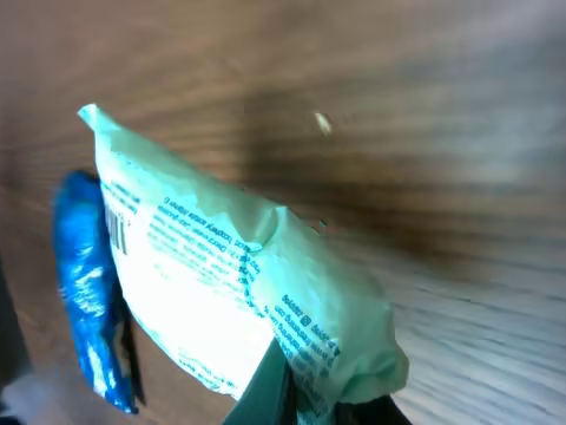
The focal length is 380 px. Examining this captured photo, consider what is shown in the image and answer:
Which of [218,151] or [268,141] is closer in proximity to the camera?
[268,141]

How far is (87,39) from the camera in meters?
0.24

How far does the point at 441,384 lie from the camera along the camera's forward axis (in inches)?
5.90

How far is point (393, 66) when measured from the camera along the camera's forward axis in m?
0.13

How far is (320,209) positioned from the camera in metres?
0.17

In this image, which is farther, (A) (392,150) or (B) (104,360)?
(B) (104,360)

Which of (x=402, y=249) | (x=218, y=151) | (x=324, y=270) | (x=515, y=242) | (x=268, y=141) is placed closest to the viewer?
(x=324, y=270)

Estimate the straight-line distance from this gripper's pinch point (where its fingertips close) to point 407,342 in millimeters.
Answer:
77

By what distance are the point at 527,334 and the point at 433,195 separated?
0.189 feet

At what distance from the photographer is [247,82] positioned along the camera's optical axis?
173 millimetres

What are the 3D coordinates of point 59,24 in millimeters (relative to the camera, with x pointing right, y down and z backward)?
(-145, -123, -261)

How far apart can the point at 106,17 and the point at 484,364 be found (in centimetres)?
26.0

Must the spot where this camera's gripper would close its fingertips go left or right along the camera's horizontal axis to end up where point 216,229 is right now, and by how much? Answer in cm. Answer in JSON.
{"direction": "left", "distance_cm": 2.3}

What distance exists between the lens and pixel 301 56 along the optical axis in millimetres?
152

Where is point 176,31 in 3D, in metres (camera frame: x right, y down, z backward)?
(-0.052, -0.090, -0.193)

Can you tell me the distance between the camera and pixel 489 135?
116 millimetres

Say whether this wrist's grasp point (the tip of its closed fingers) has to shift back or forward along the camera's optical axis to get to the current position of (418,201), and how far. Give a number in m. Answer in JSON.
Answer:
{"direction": "forward", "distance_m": 0.042}

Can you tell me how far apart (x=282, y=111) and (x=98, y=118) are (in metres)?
0.08

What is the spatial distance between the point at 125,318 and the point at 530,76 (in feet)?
1.00

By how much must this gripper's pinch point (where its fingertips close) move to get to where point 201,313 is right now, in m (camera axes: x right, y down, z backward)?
(-0.029, -0.008, -0.007)

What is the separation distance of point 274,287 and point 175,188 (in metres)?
0.04

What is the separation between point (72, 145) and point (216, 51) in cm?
16.9

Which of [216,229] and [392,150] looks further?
[392,150]

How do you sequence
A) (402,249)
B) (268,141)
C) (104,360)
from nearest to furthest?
(402,249) → (268,141) → (104,360)

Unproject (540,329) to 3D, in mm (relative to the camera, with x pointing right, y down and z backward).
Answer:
(87, 39, -121)

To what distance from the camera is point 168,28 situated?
196 millimetres

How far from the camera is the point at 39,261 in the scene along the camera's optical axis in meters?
0.40
